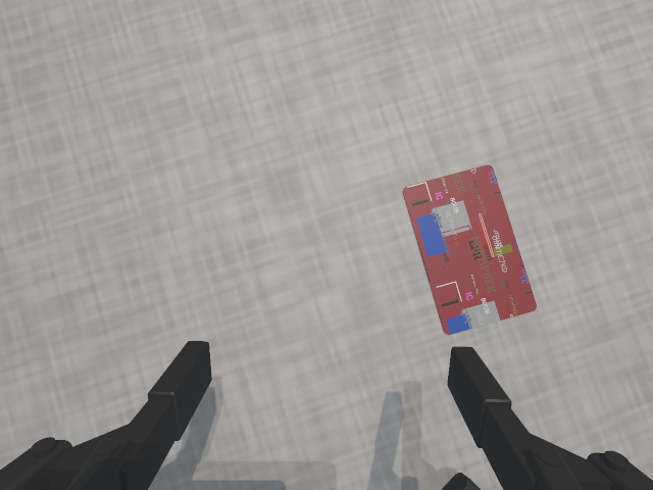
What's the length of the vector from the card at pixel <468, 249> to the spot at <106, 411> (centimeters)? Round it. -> 22 centimeters
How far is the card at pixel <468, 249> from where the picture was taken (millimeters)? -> 198 millimeters
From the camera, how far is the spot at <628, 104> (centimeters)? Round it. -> 21 centimeters
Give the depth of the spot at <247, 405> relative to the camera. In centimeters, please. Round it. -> 19 centimeters
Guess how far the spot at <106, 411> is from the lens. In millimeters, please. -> 190 millimeters
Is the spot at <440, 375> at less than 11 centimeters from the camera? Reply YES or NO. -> NO
